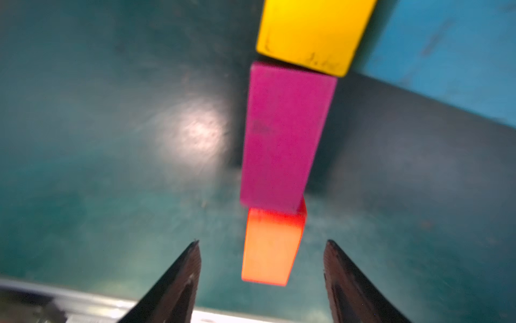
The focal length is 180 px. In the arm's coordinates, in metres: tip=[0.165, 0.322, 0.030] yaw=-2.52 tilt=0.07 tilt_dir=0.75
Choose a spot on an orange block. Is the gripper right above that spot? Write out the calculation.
Orange block: at (275, 229)
Where the gripper would land: (260, 241)
Error right in the image ≈ 0.008 m
Error up in the image ≈ 0.010 m
Image right, in the arm's axes = (cos(yaw), sin(yaw)) = (cos(-2.52), sin(-2.52)) = (-0.813, -0.582)
Image up, in the arm's axes = (-sin(yaw), cos(yaw)) = (0.582, -0.813)
Move = error right × image right + error up × image up = 0.008 × (-0.813, -0.582) + 0.010 × (0.582, -0.813) = (-0.001, -0.013) m
Target = tip + move = (0.165, 0.322) + (-0.001, -0.013) = (0.164, 0.309) m
Distance to move = √((-0.001)² + (-0.013)²) = 0.013 m
Lined up (within 0.02 m)? 0.013 < 0.02, so yes
